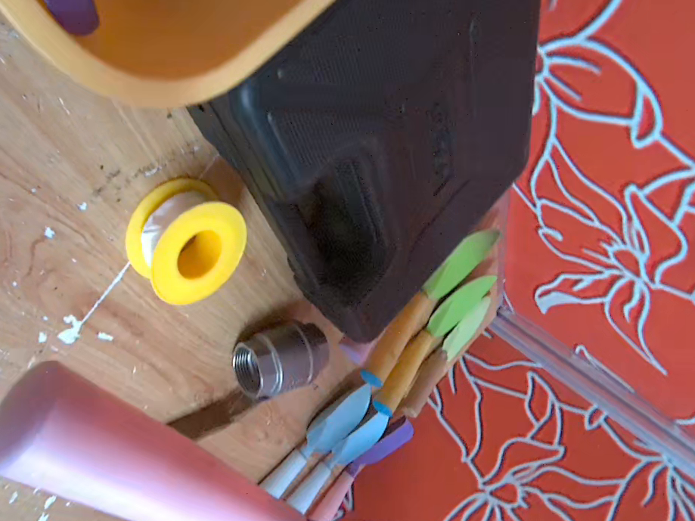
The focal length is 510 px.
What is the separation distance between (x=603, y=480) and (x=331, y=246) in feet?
2.00

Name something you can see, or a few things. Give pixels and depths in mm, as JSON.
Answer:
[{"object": "metal nut", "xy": [280, 359], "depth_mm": 341}, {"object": "pink handle", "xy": [144, 470], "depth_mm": 128}]

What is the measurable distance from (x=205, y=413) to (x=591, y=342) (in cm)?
57.7

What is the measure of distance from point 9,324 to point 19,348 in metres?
0.01

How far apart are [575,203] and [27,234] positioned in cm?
51.9

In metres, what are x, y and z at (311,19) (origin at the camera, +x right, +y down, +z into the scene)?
(-0.014, -0.075, 0.178)

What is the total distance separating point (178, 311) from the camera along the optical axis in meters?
0.30

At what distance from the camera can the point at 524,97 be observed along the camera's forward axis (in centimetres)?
34.2

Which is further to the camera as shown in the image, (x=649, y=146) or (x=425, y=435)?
(x=425, y=435)

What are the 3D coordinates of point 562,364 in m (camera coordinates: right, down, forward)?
(0.320, 0.151, 0.803)

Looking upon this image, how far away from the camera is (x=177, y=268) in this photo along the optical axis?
25.0 cm

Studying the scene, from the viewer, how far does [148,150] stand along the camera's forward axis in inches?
9.24

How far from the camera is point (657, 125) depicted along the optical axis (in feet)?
1.44

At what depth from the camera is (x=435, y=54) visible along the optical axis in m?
0.25

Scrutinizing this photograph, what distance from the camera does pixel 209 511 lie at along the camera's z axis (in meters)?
0.14

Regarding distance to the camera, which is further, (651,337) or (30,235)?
(651,337)

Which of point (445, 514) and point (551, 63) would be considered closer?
point (551, 63)

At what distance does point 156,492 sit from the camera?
131 millimetres
